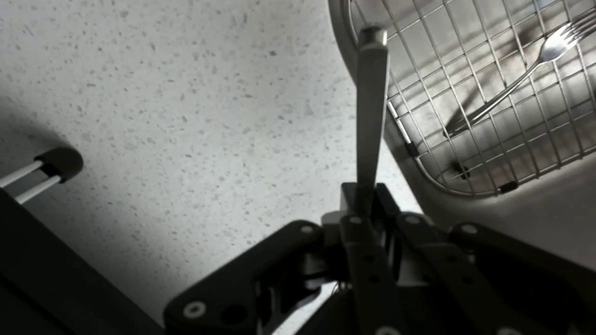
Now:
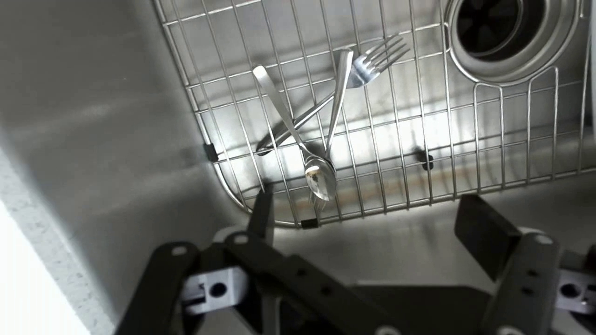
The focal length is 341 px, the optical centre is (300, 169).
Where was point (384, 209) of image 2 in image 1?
[581, 154]
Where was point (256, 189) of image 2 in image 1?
[453, 168]
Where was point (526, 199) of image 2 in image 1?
out of view
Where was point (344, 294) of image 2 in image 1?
on the gripper
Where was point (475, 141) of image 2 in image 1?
out of view
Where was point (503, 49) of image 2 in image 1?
out of view
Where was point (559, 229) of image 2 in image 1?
out of view
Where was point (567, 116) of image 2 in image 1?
out of view
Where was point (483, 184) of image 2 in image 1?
out of view
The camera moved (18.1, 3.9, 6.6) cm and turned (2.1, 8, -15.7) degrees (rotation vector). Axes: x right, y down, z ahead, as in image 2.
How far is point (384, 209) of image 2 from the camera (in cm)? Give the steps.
In image 1: (581, 154)
Lens distortion: small
Without the rotation = (581, 154) rotated by (-2.1, -8, 15.7) degrees = (503, 231)
Disparity in x = 503 - 384 = 119 px
Pixels from centre = 503 - 300 = 203 px
Depth = (focal length * move right - pixels from centre * move ahead) / disparity = (341 * 18.1 - 203 * 6.6) / 119 = (6172.1 - 1339.8) / 119 = 4832.3 / 119 = 40.6 cm
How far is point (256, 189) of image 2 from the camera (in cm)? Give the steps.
In image 1: (453, 168)
Lens distortion: small
Without the rotation = (453, 168) rotated by (-2.1, -8, 15.7) degrees = (393, 213)
Disparity in x = 393 - 256 = 137 px
Pixels from centre = 393 - 300 = 93 px
Depth = (focal length * move right - pixels from centre * move ahead) / disparity = (341 * 18.1 - 93 * 6.6) / 137 = (6172.1 - 613.8) / 137 = 5558.3 / 137 = 40.6 cm
